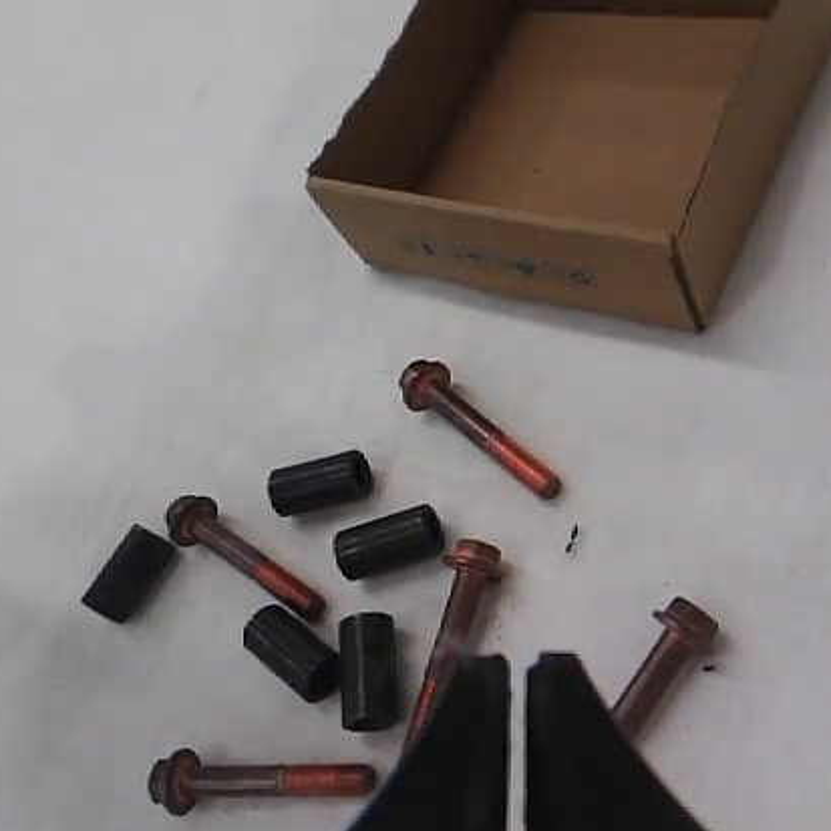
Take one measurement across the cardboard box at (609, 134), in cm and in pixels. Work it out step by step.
True size ~ 15.7 cm
Opposite edges: (368, 88), (775, 167)
Size in the image = sqrt((775 - 368)**2 + (167 - 88)**2) = 415 px
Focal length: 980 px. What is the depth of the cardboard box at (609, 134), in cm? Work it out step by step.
Distance from the camera = focal length * true size / size in the image = 980 * 15.7 / 415 = 37.1 cm
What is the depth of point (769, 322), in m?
0.326
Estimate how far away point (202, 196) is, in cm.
46.0
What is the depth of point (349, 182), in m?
0.377
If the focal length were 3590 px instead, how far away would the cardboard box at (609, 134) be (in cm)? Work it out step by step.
Distance from the camera = focal length * true size / size in the image = 3590 * 15.7 / 415 = 135.8 cm
